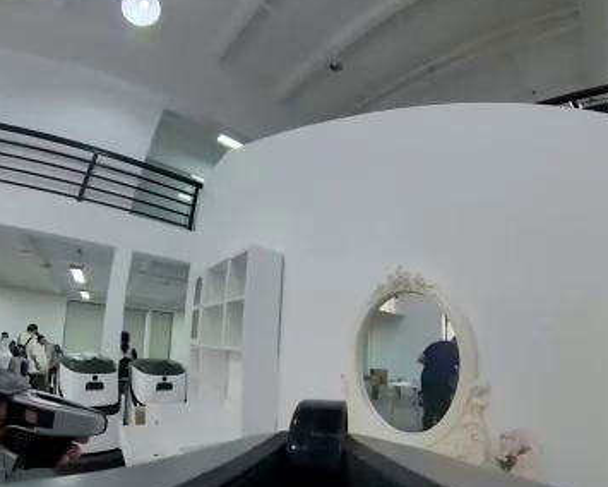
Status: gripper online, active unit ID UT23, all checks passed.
### 600 cm: is point x=163, y=194 farther than that from the camera?
no

### Estimate the distance that separates point x=223, y=436 and the point seen at x=319, y=439. Use cm. A rough figure will do. Digits only.
154

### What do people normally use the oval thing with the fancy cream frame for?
Looking at their reflection

### Range to point x=223, y=436 in cm? A rough figure will do. Digits only.
116

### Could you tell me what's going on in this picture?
It shows a bright white indoor space with an ornate oval mirror, an empty white shelf unit, a black-railed balcony above, and some people and white machines or bins in the background on the left.

### camera to the point seen at x=319, y=439 distance pls
Use cm. A rough figure will do. Digits only.
7

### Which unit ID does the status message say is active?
UT23

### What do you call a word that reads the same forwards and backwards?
A palindrome

